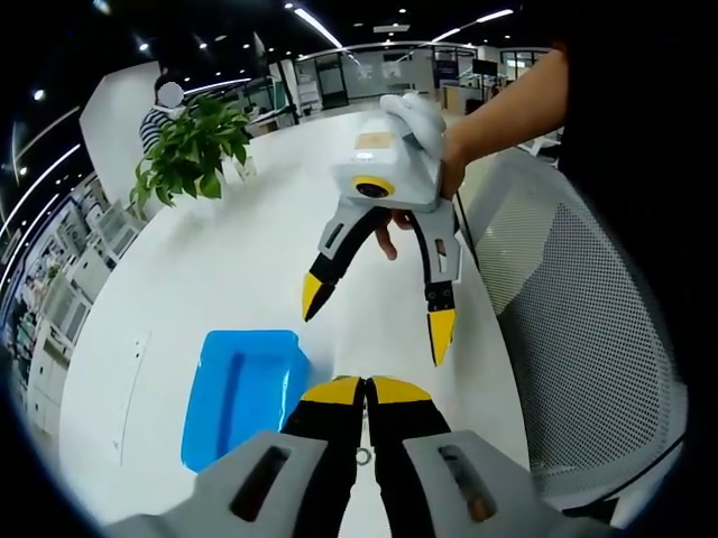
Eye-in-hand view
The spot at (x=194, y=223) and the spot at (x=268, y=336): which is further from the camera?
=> The spot at (x=194, y=223) is further.
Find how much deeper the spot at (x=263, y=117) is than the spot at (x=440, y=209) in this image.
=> By about 1225mm.
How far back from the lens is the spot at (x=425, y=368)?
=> Close to 224mm.
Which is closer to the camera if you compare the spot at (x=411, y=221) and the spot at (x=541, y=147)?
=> The spot at (x=411, y=221) is closer to the camera.
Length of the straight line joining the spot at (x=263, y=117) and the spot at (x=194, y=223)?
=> Roughly 1338mm.
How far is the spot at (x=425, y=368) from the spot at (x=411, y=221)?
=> Straight line: 147mm.
